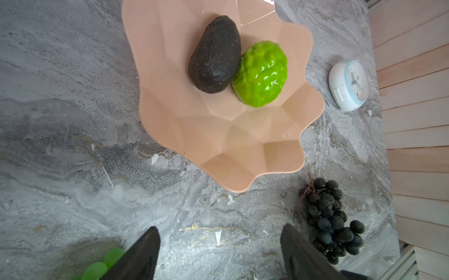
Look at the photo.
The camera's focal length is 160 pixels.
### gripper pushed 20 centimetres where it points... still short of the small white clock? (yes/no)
yes

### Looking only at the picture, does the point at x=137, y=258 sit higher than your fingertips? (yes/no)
No.

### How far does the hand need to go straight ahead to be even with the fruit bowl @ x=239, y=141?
Looks like 13.6 centimetres.

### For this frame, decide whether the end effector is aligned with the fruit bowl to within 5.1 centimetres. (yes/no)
yes

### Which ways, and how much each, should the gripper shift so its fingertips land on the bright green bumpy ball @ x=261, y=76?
Head 5.1 centimetres right, 7.1 centimetres up and 13.9 centimetres forward.

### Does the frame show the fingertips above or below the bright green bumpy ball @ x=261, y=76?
The fingertips appear below the bright green bumpy ball @ x=261, y=76 in the frame.

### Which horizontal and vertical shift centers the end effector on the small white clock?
Jog 27.0 centimetres right and 5.6 centimetres up.

